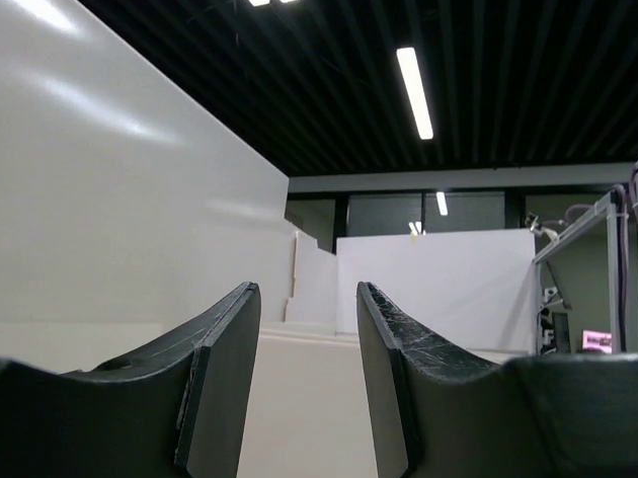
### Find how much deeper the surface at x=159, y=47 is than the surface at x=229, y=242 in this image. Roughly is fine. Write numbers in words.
Four feet.

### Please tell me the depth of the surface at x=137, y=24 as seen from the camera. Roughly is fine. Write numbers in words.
Seven feet.

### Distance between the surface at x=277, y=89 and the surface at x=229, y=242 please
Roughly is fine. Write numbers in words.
Six feet.

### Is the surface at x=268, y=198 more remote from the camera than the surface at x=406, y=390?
Yes.

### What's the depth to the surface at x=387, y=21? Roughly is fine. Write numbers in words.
Seven feet.

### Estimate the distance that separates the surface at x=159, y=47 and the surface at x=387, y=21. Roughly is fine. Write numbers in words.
Four feet.

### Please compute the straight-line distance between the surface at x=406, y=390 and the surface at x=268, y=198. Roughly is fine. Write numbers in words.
Five feet.

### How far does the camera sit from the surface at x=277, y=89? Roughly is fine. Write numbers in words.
Nine feet.

